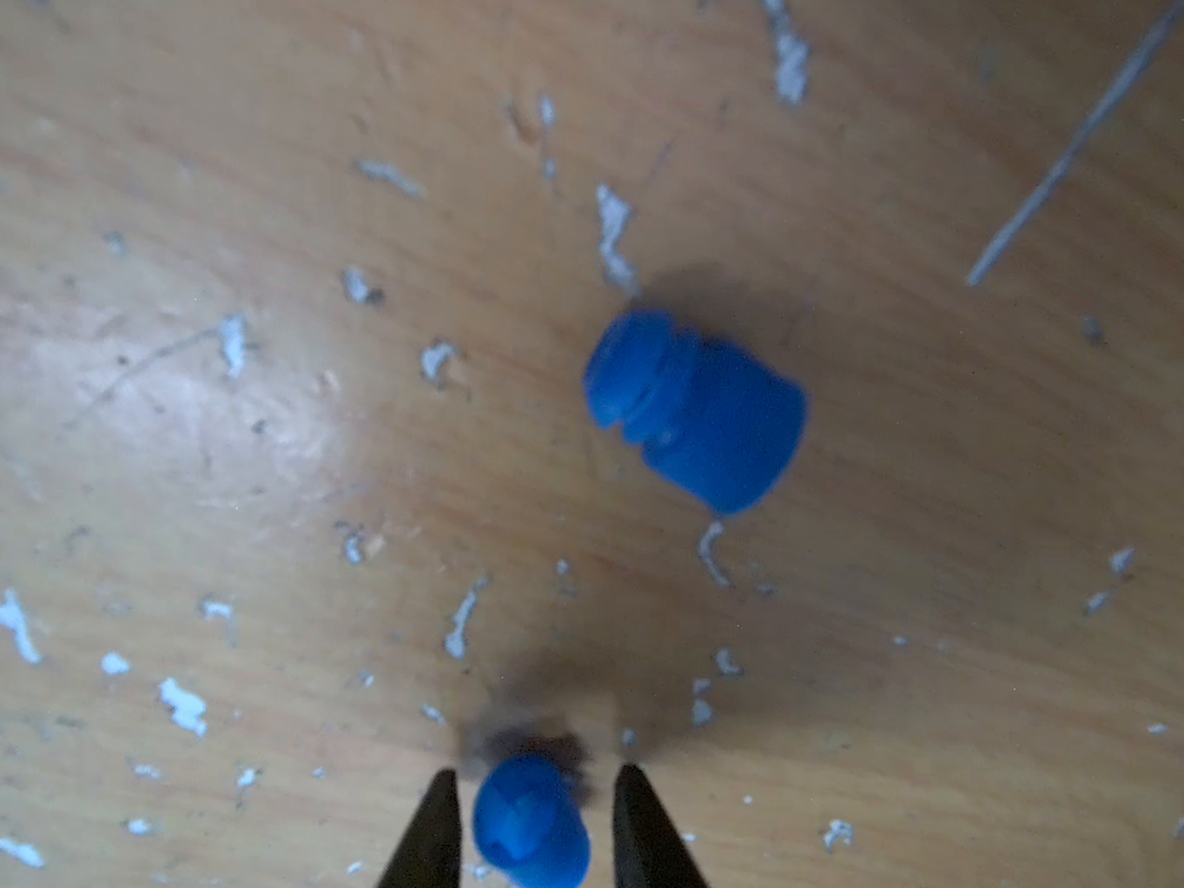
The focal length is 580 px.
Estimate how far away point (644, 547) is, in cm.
8.0
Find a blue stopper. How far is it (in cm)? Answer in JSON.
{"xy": [527, 818], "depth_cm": 9.1}
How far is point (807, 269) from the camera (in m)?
0.06
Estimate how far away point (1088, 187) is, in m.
0.06
